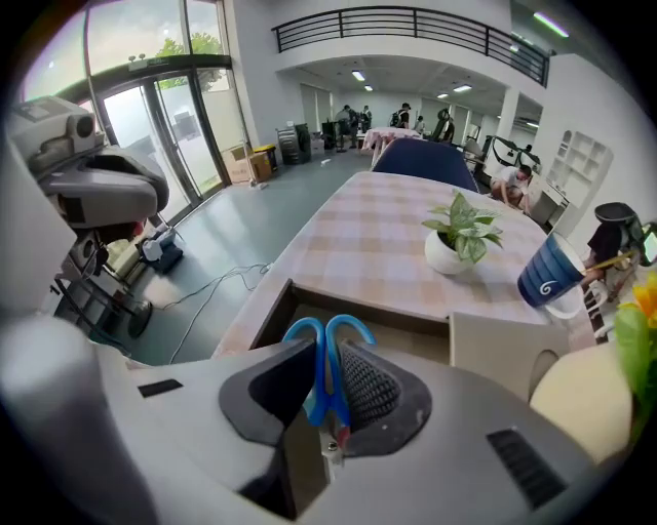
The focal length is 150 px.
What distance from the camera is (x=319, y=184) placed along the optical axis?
222.9 cm

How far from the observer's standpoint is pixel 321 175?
2470 mm

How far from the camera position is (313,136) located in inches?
142.81

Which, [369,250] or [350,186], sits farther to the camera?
[350,186]

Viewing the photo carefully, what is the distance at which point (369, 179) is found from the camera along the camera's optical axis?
362 millimetres

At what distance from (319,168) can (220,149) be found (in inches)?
80.59

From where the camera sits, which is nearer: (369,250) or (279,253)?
(369,250)

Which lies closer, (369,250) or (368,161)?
(369,250)

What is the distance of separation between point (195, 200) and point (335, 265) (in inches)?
132.09

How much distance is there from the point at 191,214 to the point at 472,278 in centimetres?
332.3

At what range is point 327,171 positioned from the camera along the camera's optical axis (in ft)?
8.548

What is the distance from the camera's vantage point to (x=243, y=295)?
1018mm

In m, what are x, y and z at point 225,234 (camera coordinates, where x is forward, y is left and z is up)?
(1.561, 1.189, 0.342)

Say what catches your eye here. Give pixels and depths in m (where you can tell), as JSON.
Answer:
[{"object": "blue cup", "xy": [548, 272]}, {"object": "little plant", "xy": [462, 241], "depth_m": 0.124}, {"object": "open box", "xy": [270, 316]}, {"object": "blue scissors", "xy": [323, 375]}]

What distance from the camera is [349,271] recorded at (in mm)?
183

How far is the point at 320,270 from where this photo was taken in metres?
0.187

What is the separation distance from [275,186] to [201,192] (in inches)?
58.65

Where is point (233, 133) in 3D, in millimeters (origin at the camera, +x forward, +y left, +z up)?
(2353, 2001, 2723)
